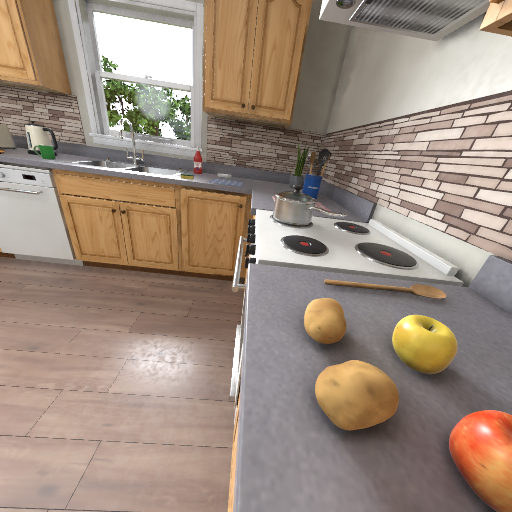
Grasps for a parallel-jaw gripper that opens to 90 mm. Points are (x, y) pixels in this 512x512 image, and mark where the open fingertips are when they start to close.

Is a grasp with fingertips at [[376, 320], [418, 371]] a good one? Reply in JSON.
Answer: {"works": false, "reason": "misses"}

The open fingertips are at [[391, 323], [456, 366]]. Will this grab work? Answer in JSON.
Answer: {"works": true}

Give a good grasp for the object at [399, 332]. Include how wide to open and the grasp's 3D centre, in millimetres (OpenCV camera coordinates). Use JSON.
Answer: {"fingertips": [[389, 323], [459, 365]], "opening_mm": 90, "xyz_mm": [247, 130, 318]}

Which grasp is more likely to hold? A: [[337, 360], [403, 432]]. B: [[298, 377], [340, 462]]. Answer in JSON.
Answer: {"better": "A", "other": "slips"}

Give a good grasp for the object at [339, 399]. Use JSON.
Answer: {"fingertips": [[331, 364], [382, 438]]}

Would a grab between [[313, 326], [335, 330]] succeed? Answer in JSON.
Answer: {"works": false, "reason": "too_narrow"}

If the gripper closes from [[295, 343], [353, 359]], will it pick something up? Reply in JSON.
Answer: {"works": false, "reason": "misses"}

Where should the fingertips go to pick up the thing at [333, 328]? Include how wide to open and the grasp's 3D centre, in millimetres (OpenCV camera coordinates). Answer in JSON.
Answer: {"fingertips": [[298, 312], [351, 335]], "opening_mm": 87, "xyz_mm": [111, 110, 348]}

